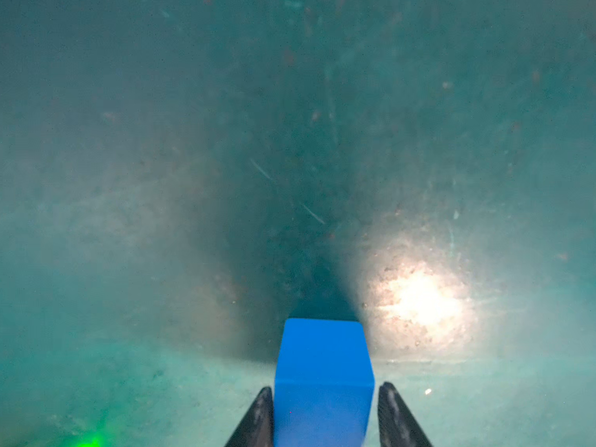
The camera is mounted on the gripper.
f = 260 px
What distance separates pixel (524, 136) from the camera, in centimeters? The camera is 7.8 cm from pixel (524, 136).
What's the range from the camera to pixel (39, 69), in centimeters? The depth is 8.8 cm.
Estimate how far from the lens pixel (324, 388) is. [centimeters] 7.3 cm from the camera.
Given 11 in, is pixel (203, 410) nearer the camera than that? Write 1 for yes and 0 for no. 1
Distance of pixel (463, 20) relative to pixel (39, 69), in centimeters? Close to 12.2 cm.
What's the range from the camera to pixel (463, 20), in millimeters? 73 mm.
